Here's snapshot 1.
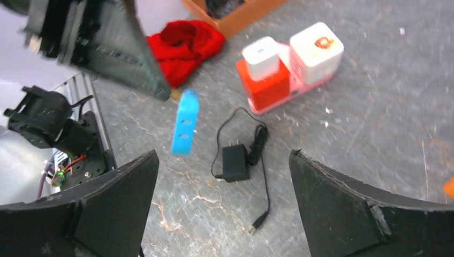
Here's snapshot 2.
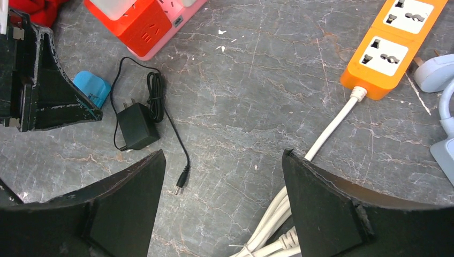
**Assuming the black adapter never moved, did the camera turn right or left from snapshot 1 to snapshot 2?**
right

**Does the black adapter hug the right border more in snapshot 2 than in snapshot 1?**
no

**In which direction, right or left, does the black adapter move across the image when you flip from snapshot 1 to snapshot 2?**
left

